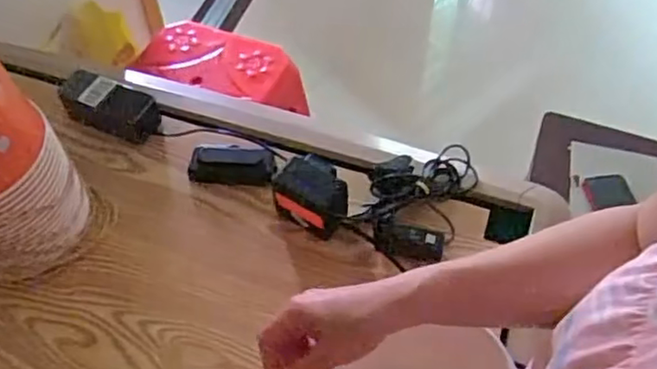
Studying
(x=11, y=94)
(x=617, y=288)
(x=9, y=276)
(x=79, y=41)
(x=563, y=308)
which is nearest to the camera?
(x=617, y=288)

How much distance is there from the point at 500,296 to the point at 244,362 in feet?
0.935

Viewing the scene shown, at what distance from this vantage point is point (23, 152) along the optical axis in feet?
1.998

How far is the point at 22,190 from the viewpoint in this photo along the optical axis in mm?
620

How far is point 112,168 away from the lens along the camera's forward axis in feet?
2.558

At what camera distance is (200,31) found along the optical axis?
3.799 ft

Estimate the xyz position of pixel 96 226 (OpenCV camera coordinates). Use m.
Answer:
(-0.273, 0.050, 0.734)

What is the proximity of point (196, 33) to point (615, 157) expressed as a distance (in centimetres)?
81.2

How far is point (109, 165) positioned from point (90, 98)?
0.090 m

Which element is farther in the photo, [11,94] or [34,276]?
[34,276]

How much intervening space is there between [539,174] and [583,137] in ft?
0.338

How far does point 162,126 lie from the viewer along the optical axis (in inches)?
32.10

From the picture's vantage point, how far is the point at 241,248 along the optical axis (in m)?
0.719

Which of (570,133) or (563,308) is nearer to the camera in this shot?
(563,308)

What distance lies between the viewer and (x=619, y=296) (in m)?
0.356

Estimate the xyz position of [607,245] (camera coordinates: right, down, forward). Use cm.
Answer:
(20.1, 4.4, 47.0)

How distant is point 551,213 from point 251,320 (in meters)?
0.364

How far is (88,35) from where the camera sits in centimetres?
118.8

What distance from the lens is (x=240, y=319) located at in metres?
0.672

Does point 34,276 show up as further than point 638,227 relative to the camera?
Yes

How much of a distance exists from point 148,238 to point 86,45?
2.052ft

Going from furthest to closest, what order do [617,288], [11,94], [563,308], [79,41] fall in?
1. [79,41]
2. [11,94]
3. [563,308]
4. [617,288]

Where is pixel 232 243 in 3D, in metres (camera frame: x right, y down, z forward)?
(-0.111, 0.067, 0.724)
